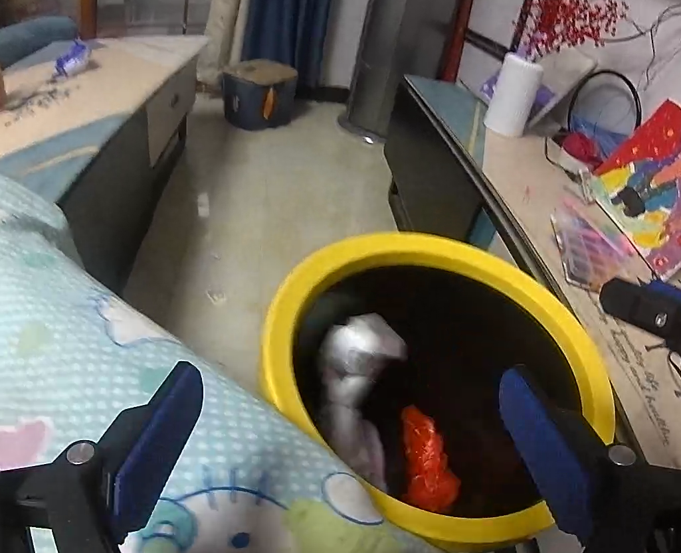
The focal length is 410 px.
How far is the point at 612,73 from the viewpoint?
72.4 cm

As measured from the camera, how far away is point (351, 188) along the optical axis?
4.583 feet

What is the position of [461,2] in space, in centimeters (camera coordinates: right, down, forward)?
(51.7, -117.9, 141.9)

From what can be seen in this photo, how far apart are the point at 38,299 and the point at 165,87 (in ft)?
3.146

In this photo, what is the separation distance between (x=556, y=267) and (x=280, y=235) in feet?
2.635

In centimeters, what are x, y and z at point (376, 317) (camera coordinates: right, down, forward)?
(3.2, 3.6, 35.9)

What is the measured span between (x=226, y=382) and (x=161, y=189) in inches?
46.32

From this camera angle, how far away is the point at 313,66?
177.5 cm

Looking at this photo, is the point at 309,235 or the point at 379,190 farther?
the point at 379,190

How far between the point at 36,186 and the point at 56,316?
1.507 feet

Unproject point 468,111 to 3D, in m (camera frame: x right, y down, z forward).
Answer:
(0.330, -0.428, 0.962)

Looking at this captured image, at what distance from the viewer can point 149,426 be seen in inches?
3.09

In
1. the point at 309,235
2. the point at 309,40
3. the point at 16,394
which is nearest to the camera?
the point at 16,394

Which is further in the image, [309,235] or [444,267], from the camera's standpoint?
[309,235]

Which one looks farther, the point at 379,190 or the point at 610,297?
the point at 379,190

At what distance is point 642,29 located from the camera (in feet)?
1.989

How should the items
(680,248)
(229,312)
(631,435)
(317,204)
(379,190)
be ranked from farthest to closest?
1. (379,190)
2. (317,204)
3. (229,312)
4. (680,248)
5. (631,435)

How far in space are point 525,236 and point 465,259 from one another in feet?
0.840

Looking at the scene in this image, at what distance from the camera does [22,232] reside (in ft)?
0.688

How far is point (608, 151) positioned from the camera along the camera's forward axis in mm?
741

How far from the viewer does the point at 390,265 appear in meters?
0.357

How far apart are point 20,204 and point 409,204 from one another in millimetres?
947

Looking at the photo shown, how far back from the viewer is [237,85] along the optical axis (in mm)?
1498
